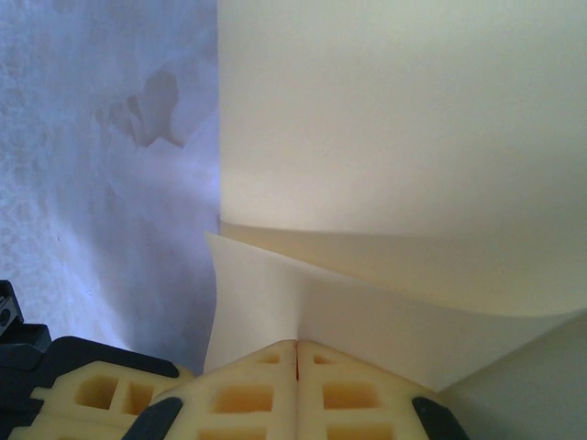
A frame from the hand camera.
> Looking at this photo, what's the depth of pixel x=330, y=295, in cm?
8.6cm.
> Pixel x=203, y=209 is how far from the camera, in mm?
120mm.
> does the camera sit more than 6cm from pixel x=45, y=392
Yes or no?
Yes.
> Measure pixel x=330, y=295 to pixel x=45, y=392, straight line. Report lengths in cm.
8.2cm.
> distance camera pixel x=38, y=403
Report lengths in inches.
3.7in.
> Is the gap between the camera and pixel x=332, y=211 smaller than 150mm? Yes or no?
Yes.
